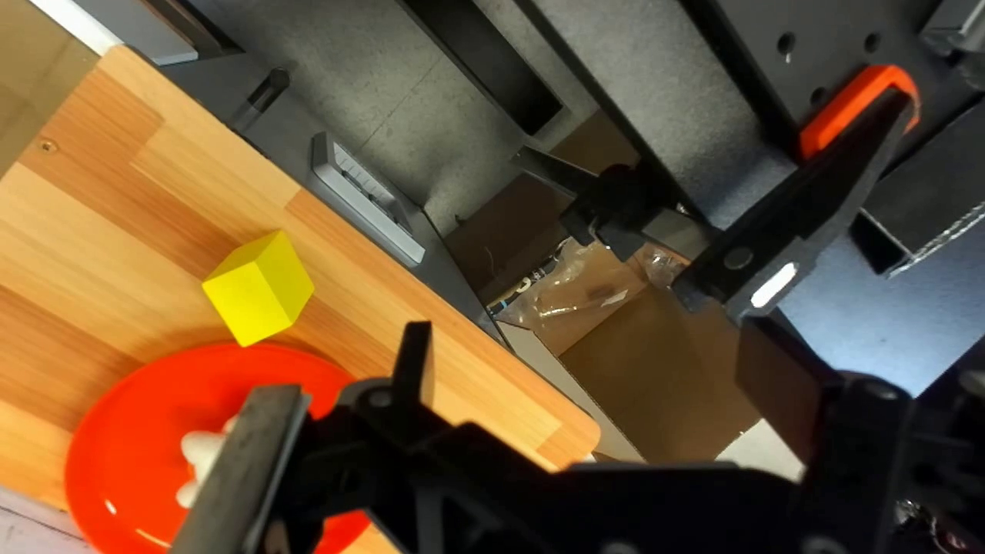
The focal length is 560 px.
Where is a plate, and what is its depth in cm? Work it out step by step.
Position in the image: (139, 415)
Endpoints: (76, 523), (283, 346)
Size in the image = √((283 − 76)² + (523 − 346)²) = 272 px
Real size ≈ 15.4 cm
Distance from the camera = focal length × real size ÷ size in the image = 560 × 15.4 ÷ 272 = 31.7 cm
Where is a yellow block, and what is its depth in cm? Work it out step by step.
Position in the image: (258, 289)
Endpoints: (217, 312), (303, 265)
Size in the image = √((303 − 217)² + (312 − 265)²) = 98 px
Real size ≈ 5.2 cm
Distance from the camera = focal length × real size ÷ size in the image = 560 × 5.2 ÷ 98 = 29.7 cm
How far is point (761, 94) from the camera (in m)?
0.20
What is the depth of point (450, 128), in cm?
90.6
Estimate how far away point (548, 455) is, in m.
0.43
